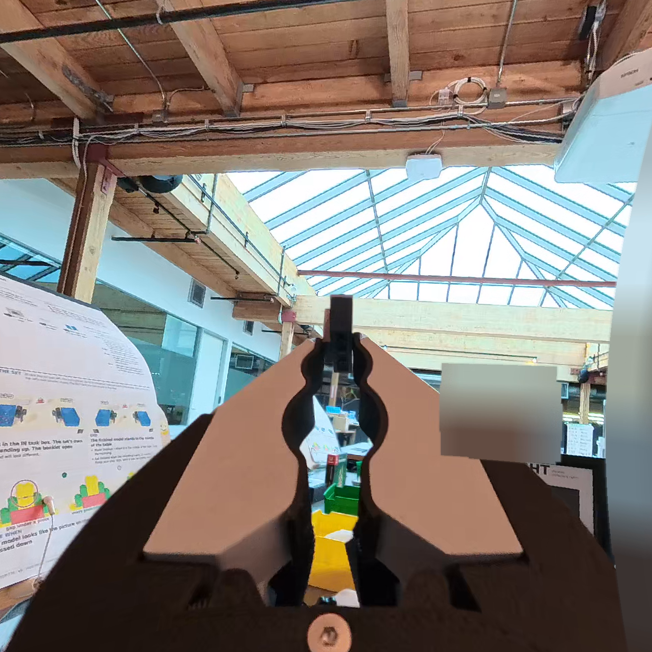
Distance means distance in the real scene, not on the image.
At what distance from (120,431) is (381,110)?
9.285ft

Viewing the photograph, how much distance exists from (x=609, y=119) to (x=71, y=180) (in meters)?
4.820

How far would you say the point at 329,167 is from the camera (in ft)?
10.014

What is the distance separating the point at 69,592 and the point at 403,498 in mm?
57

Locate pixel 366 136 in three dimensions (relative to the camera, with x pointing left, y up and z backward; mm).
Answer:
(-297, 1270, -2820)

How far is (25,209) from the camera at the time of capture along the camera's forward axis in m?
4.129

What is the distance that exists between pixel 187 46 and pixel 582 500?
307.0 cm

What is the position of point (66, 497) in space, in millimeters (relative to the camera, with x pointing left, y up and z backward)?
(318, -216, -457)

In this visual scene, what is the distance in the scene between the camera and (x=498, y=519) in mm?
64

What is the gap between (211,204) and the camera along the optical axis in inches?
194.12

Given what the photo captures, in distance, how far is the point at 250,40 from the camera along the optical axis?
2.820m

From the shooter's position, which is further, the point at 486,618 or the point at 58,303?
the point at 58,303

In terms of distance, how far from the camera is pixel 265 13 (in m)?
2.637

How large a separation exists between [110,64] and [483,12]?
2.630m

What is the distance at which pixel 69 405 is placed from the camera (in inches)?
20.06

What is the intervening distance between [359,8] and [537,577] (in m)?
3.089

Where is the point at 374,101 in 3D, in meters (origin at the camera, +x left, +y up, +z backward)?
(-0.359, 1.524, -2.873)

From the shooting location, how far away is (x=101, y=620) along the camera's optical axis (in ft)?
0.170

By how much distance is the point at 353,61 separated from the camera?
284.8 cm
